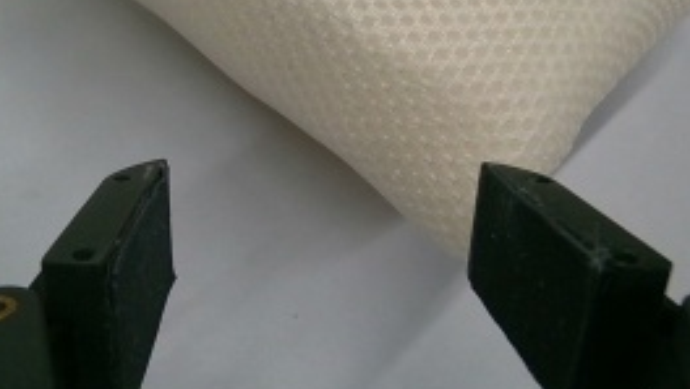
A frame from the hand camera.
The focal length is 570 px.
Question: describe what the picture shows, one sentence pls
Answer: Two black gripper fingers are open over a plain whitish surface, with a cream-coloured textured fabric item coming in from the top of the frame.

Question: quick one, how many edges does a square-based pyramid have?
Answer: A square-based pyramid has eight edges.

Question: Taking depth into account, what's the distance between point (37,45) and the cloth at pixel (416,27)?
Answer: It's about 0.120 m.

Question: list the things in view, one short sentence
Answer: I can see a cream textured fabric item, two black gripper fingers and a pale flat surface.

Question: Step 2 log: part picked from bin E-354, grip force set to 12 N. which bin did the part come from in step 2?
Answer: Bin E-354

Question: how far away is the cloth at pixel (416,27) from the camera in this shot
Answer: 0.158 m or so.

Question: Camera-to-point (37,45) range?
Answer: Somewhere near 0.174 m.

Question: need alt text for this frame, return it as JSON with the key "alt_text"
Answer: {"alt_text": "Open black gripper jaws in front of a cream mesh-textured fabric item on a pale surface"}

